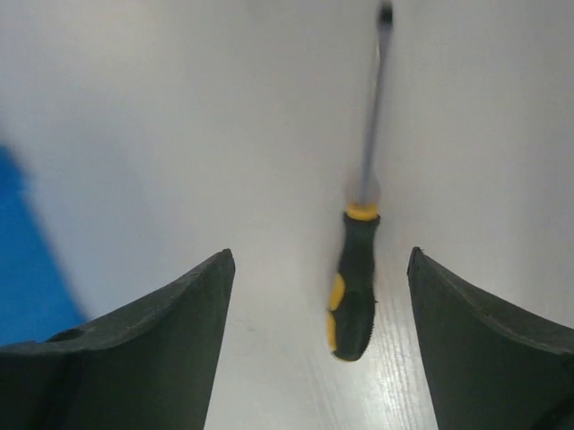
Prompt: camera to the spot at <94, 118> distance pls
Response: 23.3 centimetres

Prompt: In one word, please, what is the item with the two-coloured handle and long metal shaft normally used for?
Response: Screwing

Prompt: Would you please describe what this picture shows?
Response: A screwdriver with a black and yellow handle lies on a pale surface between two dark gripper fingers, with something blue at the left edge.

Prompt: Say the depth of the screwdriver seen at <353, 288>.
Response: 22.7 centimetres

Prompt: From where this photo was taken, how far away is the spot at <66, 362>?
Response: 5.5 centimetres

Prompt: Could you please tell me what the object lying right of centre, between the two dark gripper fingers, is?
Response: It is a screwdriver.

